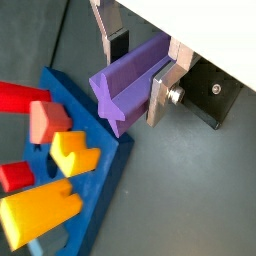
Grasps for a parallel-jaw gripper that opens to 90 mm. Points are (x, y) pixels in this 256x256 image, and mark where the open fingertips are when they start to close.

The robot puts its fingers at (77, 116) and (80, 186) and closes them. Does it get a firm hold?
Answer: Yes

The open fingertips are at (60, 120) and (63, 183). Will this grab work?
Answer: No

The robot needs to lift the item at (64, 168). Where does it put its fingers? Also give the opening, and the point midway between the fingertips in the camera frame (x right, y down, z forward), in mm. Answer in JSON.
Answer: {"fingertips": [[70, 117], [84, 189]], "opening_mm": 89, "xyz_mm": [-75, 27, 246]}

